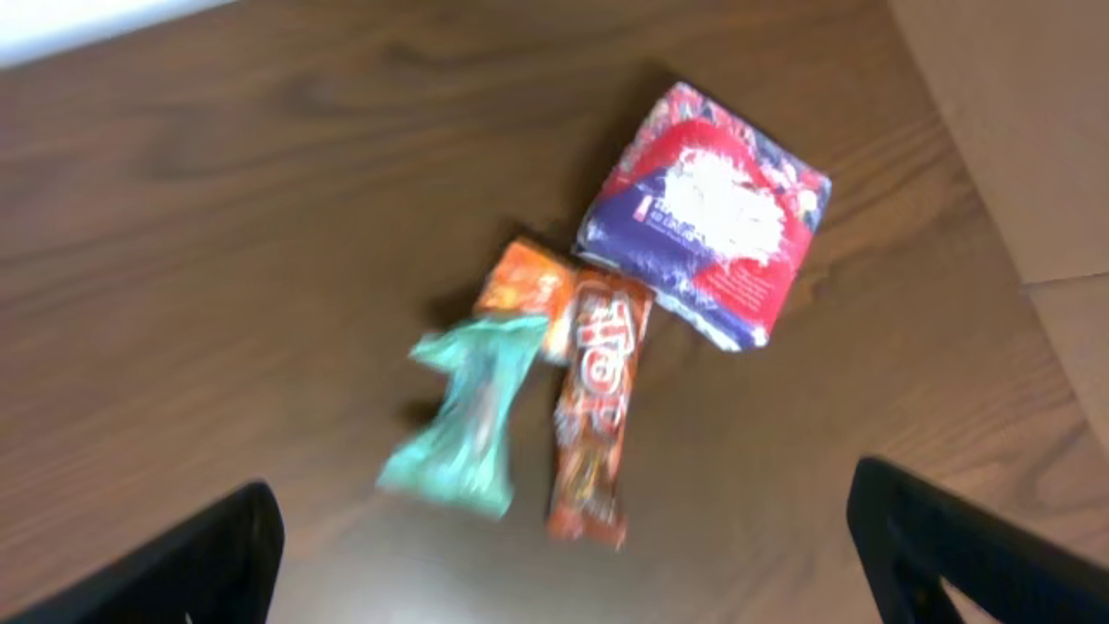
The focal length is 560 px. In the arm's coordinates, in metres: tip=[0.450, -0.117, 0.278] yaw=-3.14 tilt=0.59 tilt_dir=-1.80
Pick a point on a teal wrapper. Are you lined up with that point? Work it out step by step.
Teal wrapper: at (461, 425)
Where the gripper would land: (487, 425)
Error right in the picture ≈ -0.015 m
Error up in the picture ≈ -0.001 m
Picture right, in the arm's axes = (cos(yaw), sin(yaw)) = (cos(-3.14), sin(-3.14)) = (-1.000, -0.002)
Picture up, in the arm's axes = (-sin(yaw), cos(yaw)) = (0.002, -1.000)
Move = error right × picture right + error up × picture up = -0.015 × (-1.000, -0.002) + (-0.001) × (0.002, -1.000) = (0.015, 0.001) m
Goal = tip + move = (0.450, -0.117) + (0.015, 0.001) = (0.465, -0.116) m
Length of the move = √(0.015² + 0.001²) = 0.015 m
Lined up (within 0.02 m)? 0.015 < 0.02, so yes
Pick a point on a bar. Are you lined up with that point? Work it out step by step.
Bar: at (591, 416)
Where the gripper would land: (487, 425)
Error right in the picture ≈ 0.066 m
Error up in the picture ≈ 0.005 m
Picture right, in the arm's axes = (cos(yaw), sin(yaw)) = (cos(-3.14), sin(-3.14)) = (-1.000, -0.002)
Picture up, in the arm's axes = (-sin(yaw), cos(yaw)) = (0.002, -1.000)
Move = error right × picture right + error up × picture up = 0.066 × (-1.000, -0.002) + 0.005 × (0.002, -1.000) = (-0.066, -0.005) m
Goal = tip + move = (0.450, -0.117) + (-0.066, -0.005) = (0.384, -0.122) m
Length of the move = √((-0.066)² + (-0.005)²) = 0.066 m
Lined up (within 0.02 m)? 0.066 ≥ 0.02, so no
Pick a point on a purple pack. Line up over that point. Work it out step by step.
Purple pack: at (704, 219)
Where the gripper would land: (487, 425)
Error right in the picture ≈ 0.127 m
Error up in the picture ≈ 0.125 m
Picture right, in the arm's axes = (cos(yaw), sin(yaw)) = (cos(-3.14), sin(-3.14)) = (-1.000, -0.002)
Picture up, in the arm's axes = (-sin(yaw), cos(yaw)) = (0.002, -1.000)
Move = error right × picture right + error up × picture up = 0.127 × (-1.000, -0.002) + 0.125 × (0.002, -1.000) = (-0.127, -0.125) m
Goal = tip + move = (0.450, -0.117) + (-0.127, -0.125) = (0.323, -0.242) m
Length of the move = √((-0.127)² + (-0.125)²) = 0.178 m
Lined up before the move (within 0.02 m)? 0.178 ≥ 0.02, so no
